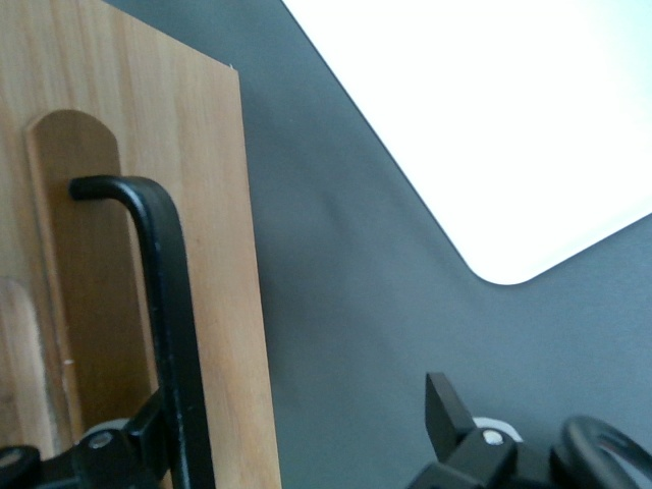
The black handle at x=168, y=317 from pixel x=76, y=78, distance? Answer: Approximately 9.4 centimeters.
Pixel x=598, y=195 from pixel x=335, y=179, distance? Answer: Approximately 22.0 centimeters.
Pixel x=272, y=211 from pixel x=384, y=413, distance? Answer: Approximately 24.0 centimeters.
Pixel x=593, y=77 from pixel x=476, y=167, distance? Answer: Approximately 10.3 centimeters.
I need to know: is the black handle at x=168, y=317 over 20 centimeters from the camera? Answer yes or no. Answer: No.
